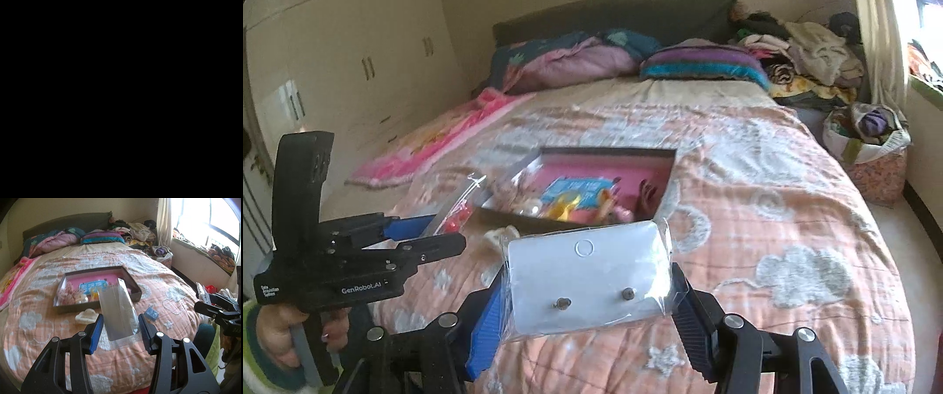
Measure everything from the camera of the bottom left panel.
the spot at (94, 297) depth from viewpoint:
30.9 cm.
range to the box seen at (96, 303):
27.2 cm.
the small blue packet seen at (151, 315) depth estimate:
26.5 cm.
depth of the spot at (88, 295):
32.9 cm.
